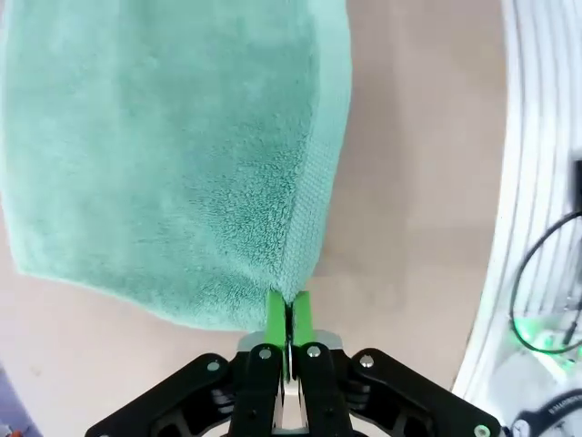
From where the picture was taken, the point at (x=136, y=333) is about 271 millimeters away.
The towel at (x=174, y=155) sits 197 millimeters from the camera.
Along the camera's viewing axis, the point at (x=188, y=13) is 175 millimeters out.
